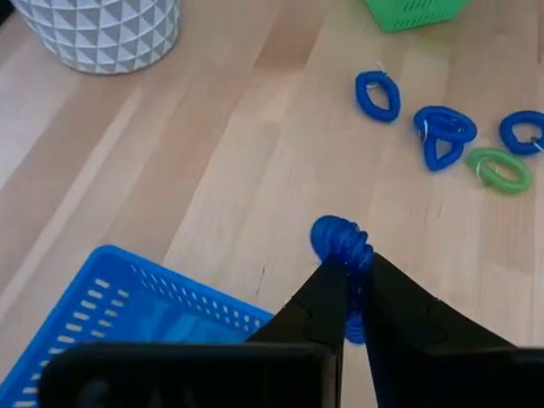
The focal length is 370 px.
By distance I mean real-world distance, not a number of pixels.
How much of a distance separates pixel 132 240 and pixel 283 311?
0.780ft

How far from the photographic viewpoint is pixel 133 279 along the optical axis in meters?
0.241

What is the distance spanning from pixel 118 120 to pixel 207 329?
0.196 meters

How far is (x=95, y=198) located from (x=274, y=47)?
8.66 inches

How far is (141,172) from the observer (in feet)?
1.008

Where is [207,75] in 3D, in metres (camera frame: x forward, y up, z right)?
(0.353, 0.121, -0.059)

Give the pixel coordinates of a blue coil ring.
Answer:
[340, 240]

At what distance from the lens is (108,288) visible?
0.232 meters

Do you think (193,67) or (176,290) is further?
(193,67)

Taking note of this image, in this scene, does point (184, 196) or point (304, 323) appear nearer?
point (304, 323)

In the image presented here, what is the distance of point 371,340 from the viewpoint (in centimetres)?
7.5

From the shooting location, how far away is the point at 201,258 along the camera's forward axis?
0.277m

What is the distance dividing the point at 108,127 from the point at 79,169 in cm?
4.4

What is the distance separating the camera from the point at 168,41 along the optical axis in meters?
0.354

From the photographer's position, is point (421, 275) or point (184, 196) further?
point (184, 196)

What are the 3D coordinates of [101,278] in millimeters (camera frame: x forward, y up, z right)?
(224, -44, -99)

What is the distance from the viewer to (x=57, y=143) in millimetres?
318

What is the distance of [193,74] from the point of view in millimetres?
353
